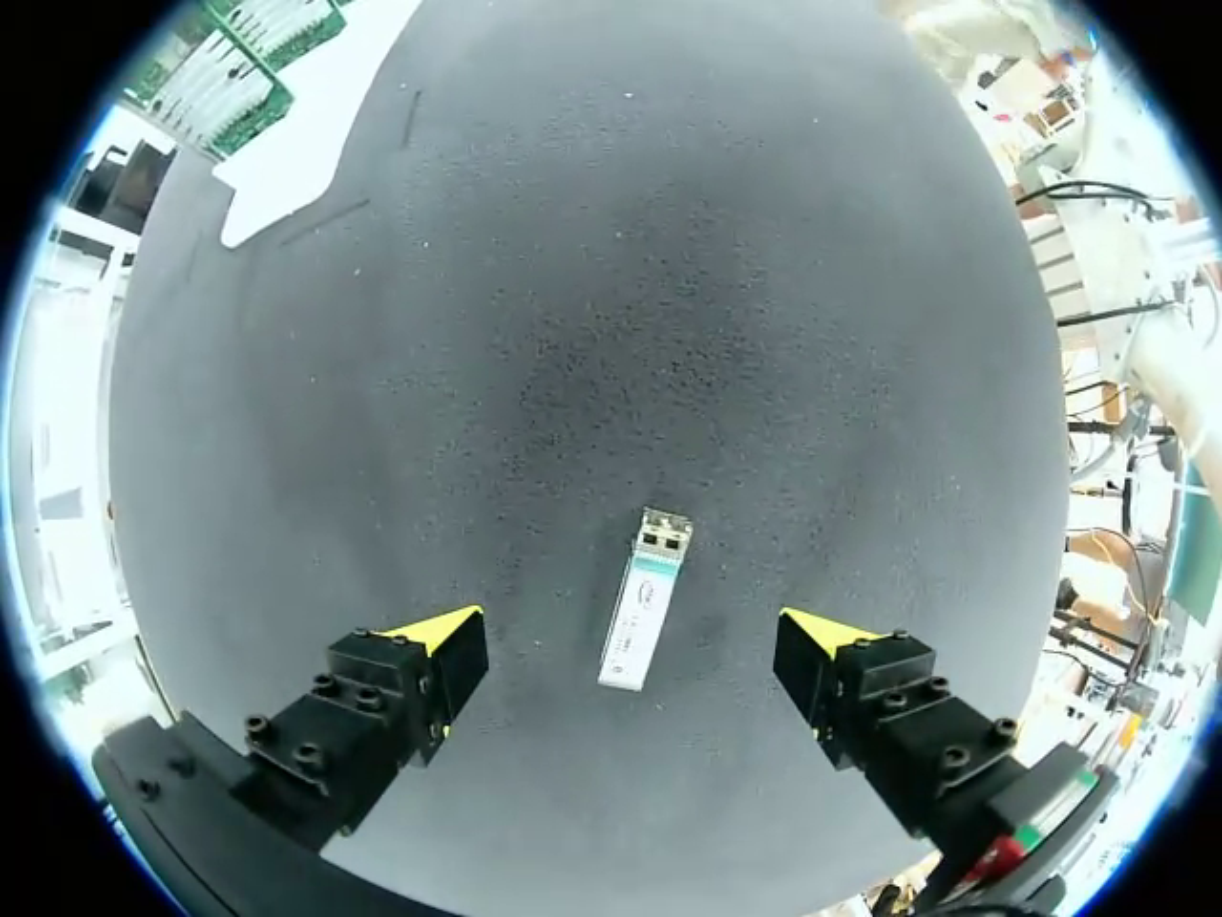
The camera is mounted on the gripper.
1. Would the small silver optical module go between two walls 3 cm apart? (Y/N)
Y.
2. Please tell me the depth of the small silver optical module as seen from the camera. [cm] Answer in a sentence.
The range from the camera to the small silver optical module is 10.2 cm.
